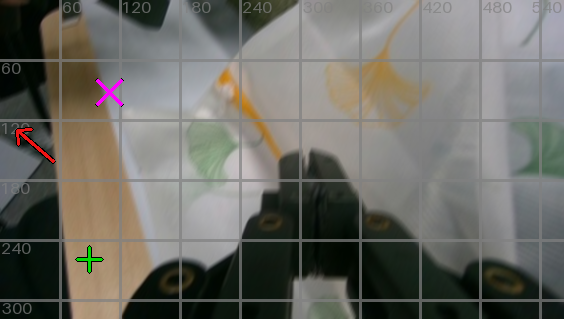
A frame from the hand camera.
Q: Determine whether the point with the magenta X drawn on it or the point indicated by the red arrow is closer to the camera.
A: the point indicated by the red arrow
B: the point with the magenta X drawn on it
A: B
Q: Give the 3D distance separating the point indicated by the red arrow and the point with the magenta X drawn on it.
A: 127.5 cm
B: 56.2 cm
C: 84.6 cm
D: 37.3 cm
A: A
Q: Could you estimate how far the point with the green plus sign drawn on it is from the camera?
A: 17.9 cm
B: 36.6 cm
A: A
